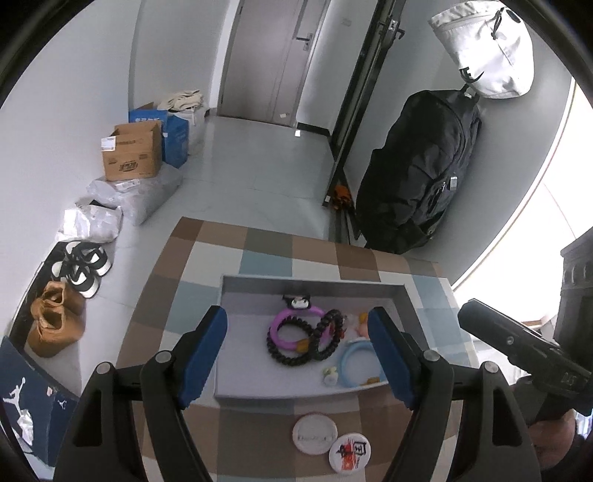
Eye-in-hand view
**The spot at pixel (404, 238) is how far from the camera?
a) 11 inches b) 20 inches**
b)

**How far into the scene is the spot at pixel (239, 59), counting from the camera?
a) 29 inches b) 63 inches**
b)

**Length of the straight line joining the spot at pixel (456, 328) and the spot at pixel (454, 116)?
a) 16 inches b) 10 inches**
a)

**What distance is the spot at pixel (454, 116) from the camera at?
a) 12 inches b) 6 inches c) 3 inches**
a)

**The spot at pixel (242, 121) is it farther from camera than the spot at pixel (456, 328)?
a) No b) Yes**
b)

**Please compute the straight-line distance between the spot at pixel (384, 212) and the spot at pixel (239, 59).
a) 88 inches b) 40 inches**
a)

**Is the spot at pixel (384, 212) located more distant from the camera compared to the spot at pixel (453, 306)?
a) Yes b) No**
a)

